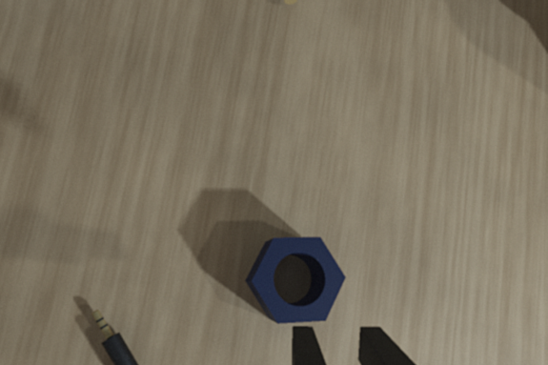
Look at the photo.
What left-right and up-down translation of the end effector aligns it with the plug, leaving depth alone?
84 millimeters to the left, 29 millimeters down
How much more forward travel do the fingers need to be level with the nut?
60 millimeters
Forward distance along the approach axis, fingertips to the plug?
42 millimeters
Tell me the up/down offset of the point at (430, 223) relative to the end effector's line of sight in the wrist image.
22 millimeters up
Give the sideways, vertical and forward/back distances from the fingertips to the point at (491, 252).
108 millimeters to the right, 6 millimeters up, 96 millimeters forward
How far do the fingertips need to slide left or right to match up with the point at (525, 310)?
126 millimeters to the right
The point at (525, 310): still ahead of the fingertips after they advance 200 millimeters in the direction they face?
no
